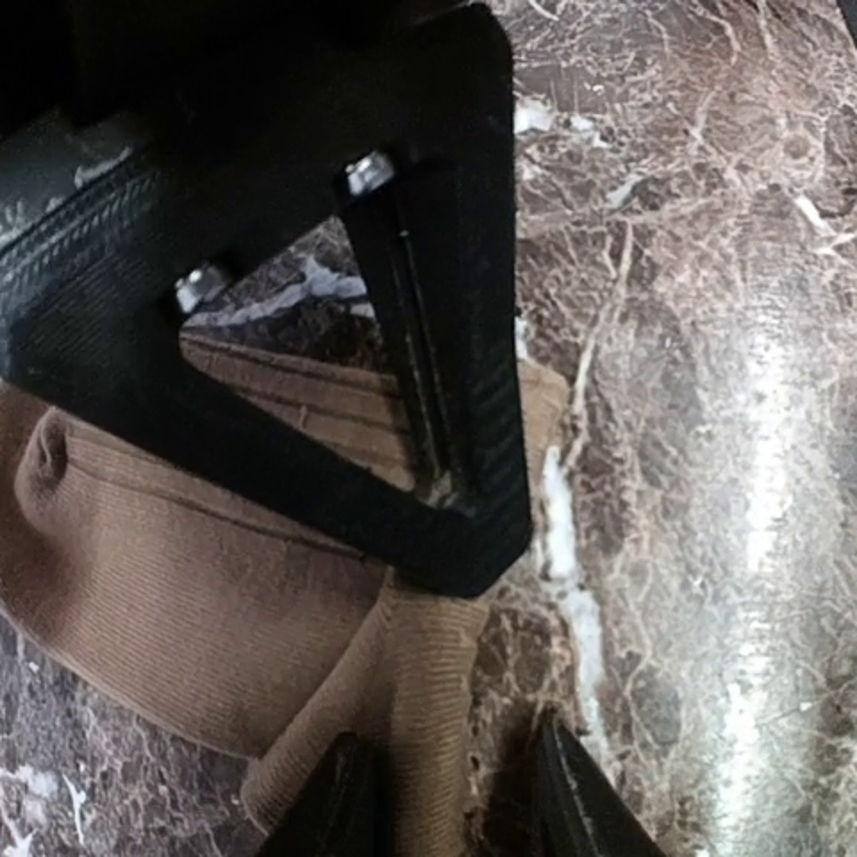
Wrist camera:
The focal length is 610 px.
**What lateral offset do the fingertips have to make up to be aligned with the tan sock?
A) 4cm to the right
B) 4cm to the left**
B) 4cm to the left

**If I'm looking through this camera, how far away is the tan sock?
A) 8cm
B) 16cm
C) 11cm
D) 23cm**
C) 11cm

